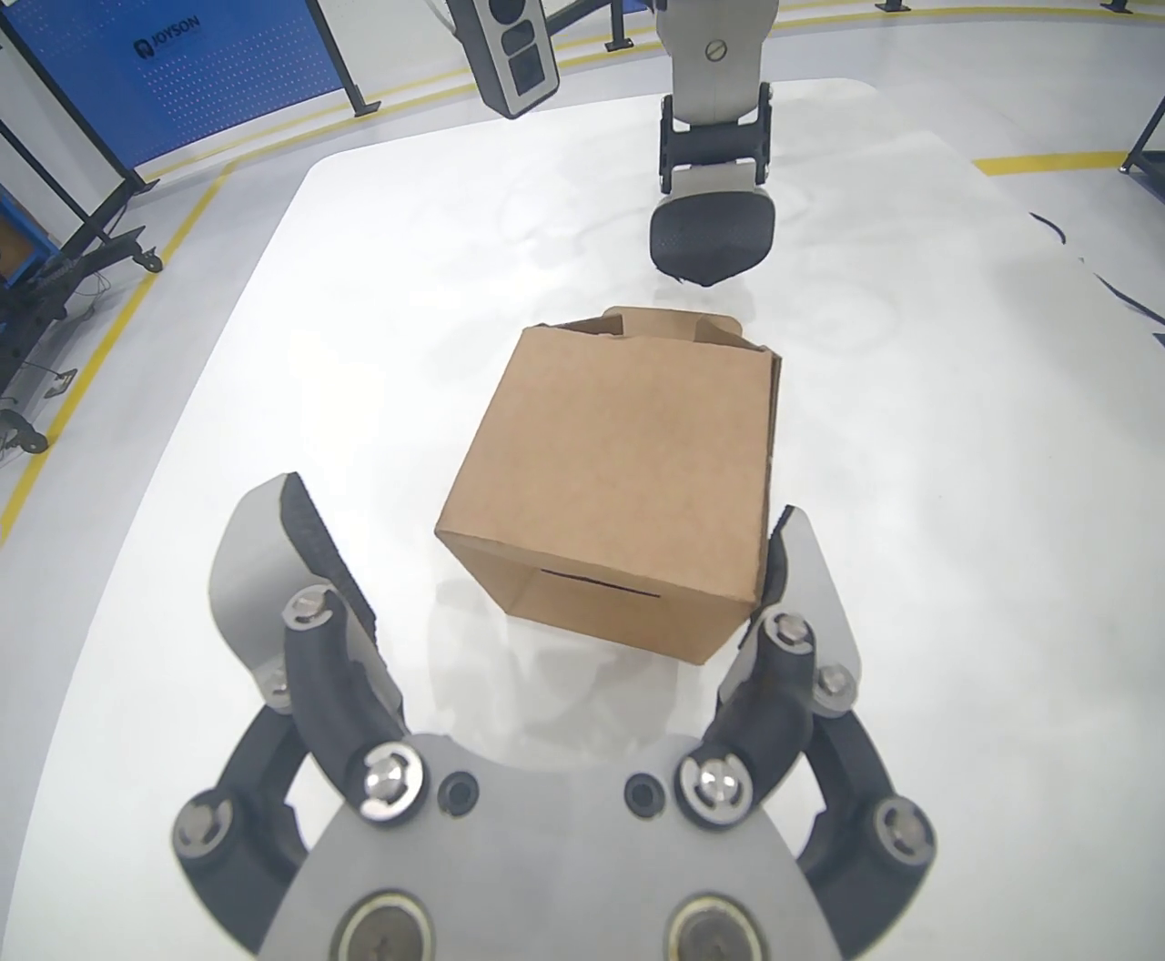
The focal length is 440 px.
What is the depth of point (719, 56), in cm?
17.1
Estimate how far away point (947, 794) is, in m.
0.129
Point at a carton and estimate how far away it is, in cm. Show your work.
Pixel: (608, 501)
Opposite edges: (479, 429), (767, 505)
Span in the image = sqrt((767 - 479)**2 + (505 - 429)**2) = 298 px
Actual span ~ 8.1 cm
Depth = focal length * actual span / span in the image = 440 * 8.1 / 298 = 12.0 cm
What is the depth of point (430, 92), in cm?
227.5
